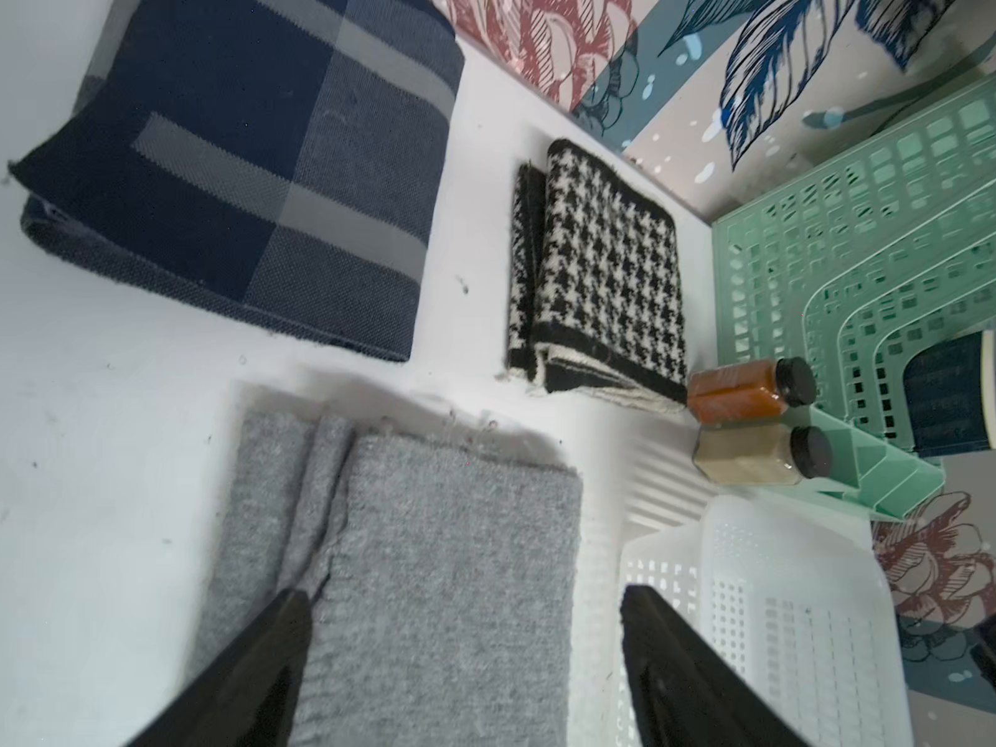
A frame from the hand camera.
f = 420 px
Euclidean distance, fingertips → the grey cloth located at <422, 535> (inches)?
around 6.3 inches
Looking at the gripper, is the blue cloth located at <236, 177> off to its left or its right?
left
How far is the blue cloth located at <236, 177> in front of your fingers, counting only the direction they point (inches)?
around 8.7 inches
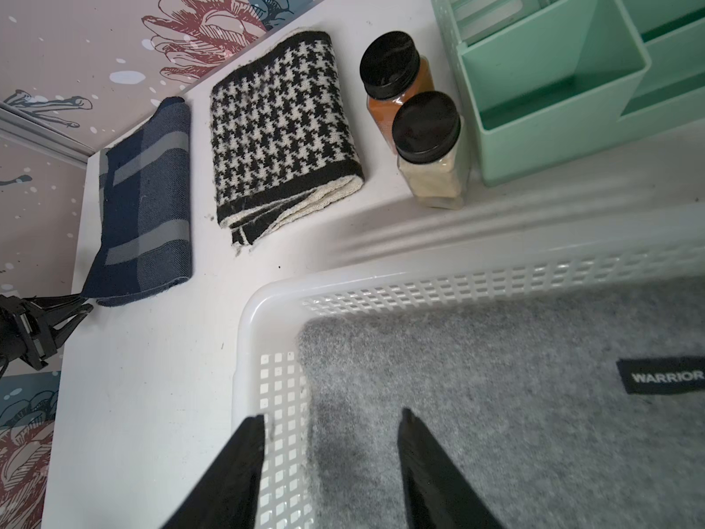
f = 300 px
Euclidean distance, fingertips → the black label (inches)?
around 7.7 inches
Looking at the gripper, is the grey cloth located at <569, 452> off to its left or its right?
right
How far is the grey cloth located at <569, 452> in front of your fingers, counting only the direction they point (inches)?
around 1.9 inches
